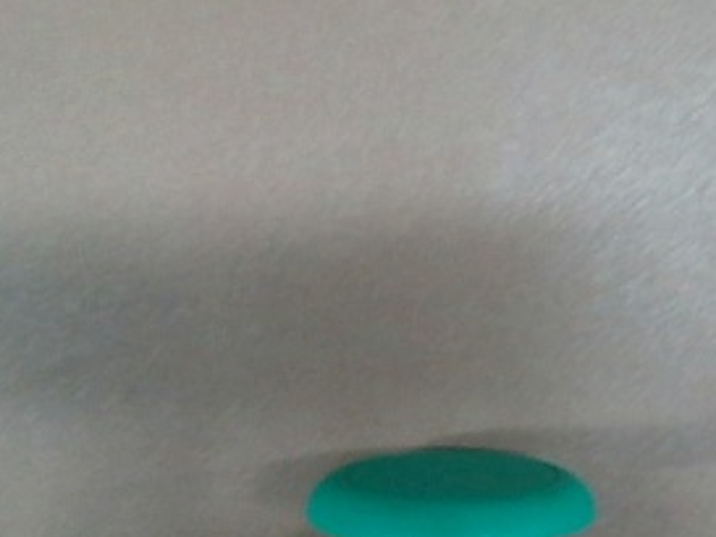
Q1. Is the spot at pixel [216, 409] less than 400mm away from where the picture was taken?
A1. yes

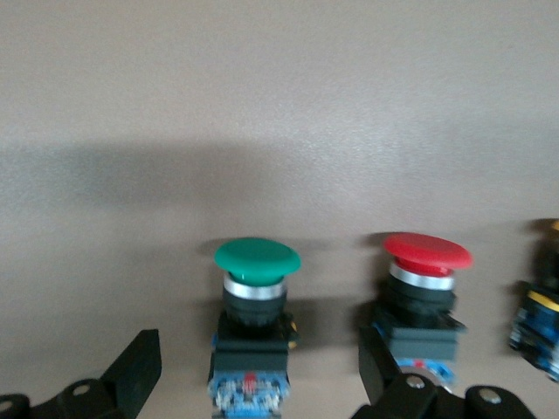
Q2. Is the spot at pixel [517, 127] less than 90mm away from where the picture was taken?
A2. no

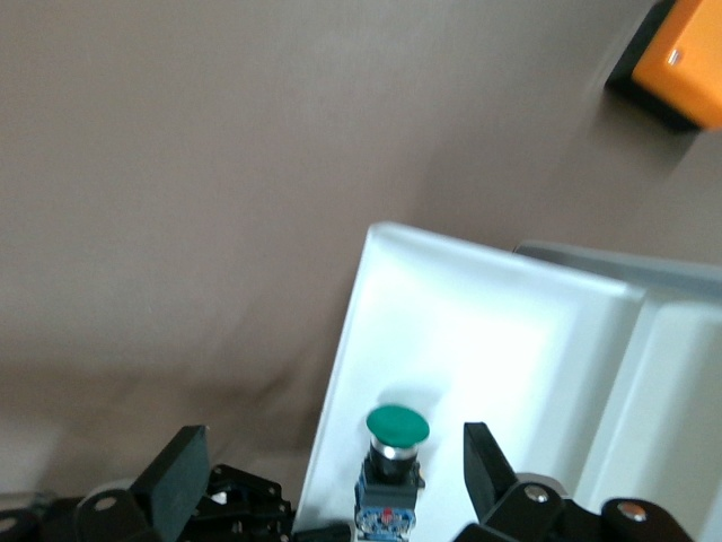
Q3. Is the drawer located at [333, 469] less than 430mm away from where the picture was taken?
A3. yes

